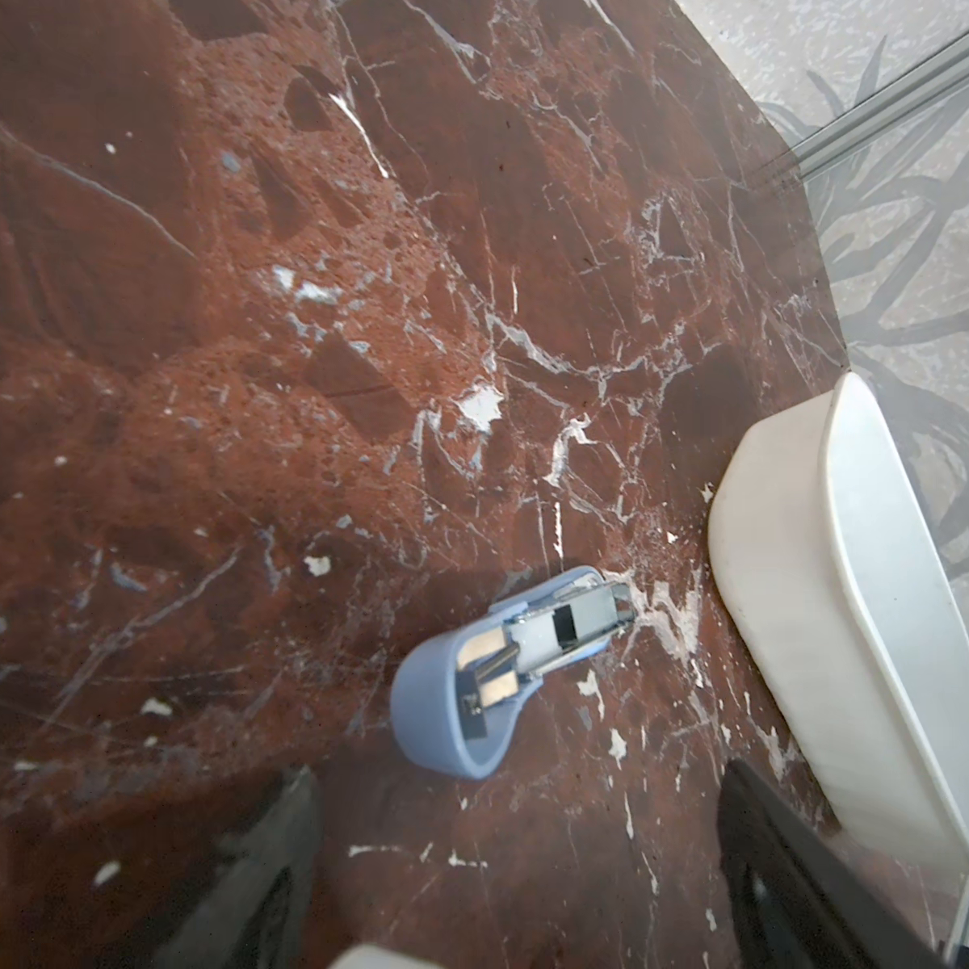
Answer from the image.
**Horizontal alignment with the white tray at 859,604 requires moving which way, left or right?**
In the photo, the white tray at 859,604 is found to the right of the gripper.

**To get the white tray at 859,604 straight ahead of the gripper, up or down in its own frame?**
In the gripper's frame, pointing straight at the white tray at 859,604 requires the gripper to move down.

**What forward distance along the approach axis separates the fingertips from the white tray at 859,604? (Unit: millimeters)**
Measured along the approach axis, the fingertips are short of the white tray at 859,604 by 110 millimeters.

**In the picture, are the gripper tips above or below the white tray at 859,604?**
In the picture, the gripper tips are below the white tray at 859,604.

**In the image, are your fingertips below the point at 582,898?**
No.

